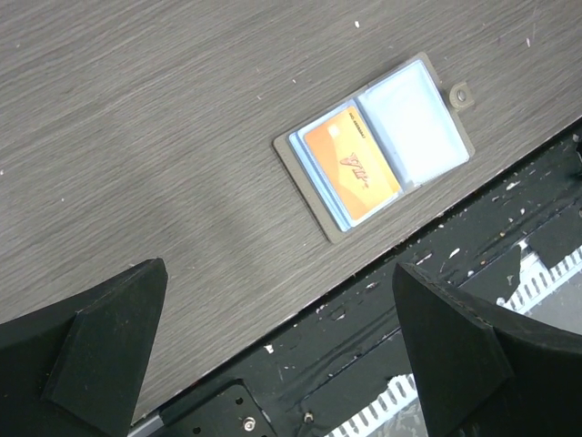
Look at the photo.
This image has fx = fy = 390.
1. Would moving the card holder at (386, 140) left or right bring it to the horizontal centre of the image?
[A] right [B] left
[B]
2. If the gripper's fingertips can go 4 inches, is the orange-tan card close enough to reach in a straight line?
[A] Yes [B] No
[B]
